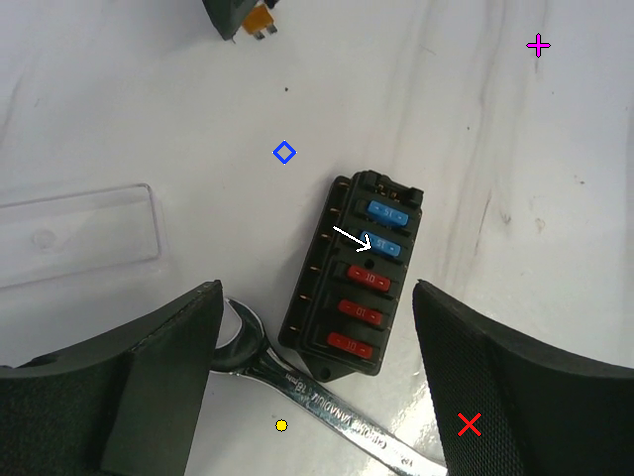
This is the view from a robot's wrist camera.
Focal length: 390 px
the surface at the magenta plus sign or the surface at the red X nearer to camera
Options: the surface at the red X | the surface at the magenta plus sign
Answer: the surface at the red X
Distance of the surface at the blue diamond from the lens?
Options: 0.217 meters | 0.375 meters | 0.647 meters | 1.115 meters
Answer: 0.217 meters
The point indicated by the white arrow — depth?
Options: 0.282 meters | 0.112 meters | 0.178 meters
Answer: 0.178 meters
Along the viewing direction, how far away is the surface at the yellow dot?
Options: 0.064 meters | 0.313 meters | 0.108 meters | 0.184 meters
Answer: 0.184 meters
